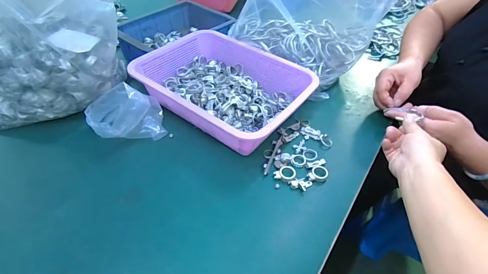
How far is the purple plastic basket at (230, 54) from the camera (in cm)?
54.7
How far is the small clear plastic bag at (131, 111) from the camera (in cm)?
48.3
